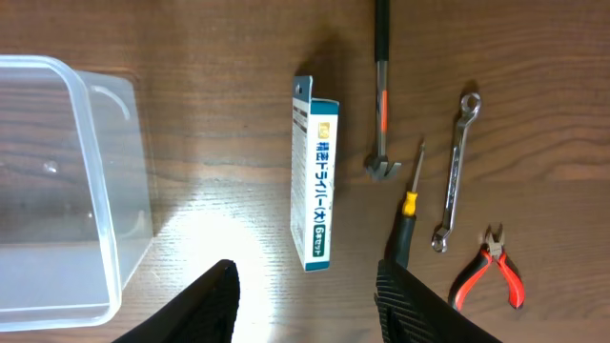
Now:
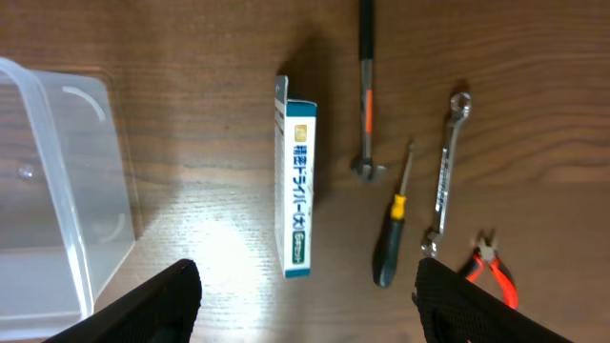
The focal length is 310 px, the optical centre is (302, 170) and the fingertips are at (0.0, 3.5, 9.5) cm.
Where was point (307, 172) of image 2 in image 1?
[328, 168]
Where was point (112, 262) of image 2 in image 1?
[134, 258]
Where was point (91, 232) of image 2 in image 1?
[117, 228]
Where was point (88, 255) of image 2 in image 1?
[117, 250]
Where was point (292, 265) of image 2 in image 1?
[312, 257]
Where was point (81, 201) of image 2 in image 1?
[111, 197]
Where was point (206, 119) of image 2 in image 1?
[225, 118]
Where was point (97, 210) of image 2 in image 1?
[121, 206]
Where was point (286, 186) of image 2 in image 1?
[307, 181]
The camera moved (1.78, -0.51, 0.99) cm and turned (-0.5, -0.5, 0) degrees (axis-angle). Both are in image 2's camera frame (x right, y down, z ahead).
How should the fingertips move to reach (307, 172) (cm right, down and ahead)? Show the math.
Same point in image 1: (328, 168)
Lens distortion: small
Corrected for the turn = (328, 168) rotated by (0.5, 0.5, 0) degrees = (331, 165)
Parallax in x = 331 - 307 = 24 px
Pixels from centre = 331 - 302 = 29 px
Depth = (focal length * move right - pixels from centre * move ahead) / parallax = (310 * 1.78 - 29 * 0.99) / 24 = (551.8 - 28.71) / 24 = 523.09 / 24 = 21.8 cm
Right of the camera = (x - centre x) * depth / focal length = (307 - 302) * 21.8 / 310 = 0.4 cm
Down from the camera = (y - centre y) * depth / focal length = (172 - 170) * 21.8 / 310 = 0.1 cm
From the fingertips = (right, down, depth) - fingertips = (0.4, 0.1, 21.8) - (0.0, 3.5, 9.5) = (0.4, -3.4, 12.3) cm
Between the fingers? no
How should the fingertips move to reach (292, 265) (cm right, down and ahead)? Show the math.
Same point in image 1: (312, 257)
Lens distortion: small
Corrected for the turn = (312, 257) rotated by (0.5, 0.5, 0) degrees = (315, 254)
Parallax in x = 315 - 292 = 23 px
Pixels from centre = 315 - 302 = 13 px
Depth = (focal length * move right - pixels from centre * move ahead) / parallax = (310 * 1.78 - 13 * 0.99) / 23 = (551.8 - 12.87) / 23 = 538.93 / 23 = 23.4 cm
Right of the camera = (x - centre x) * depth / focal length = (292 - 302) * 23.4 / 310 = -0.8 cm
Down from the camera = (y - centre y) * depth / focal length = (265 - 170) * 23.4 / 310 = 7.2 cm
From the fingertips = (right, down, depth) - fingertips = (-0.8, 7.2, 23.4) - (0.0, 3.5, 9.5) = (-0.8, 3.7, 13.9) cm
Between the fingers? no
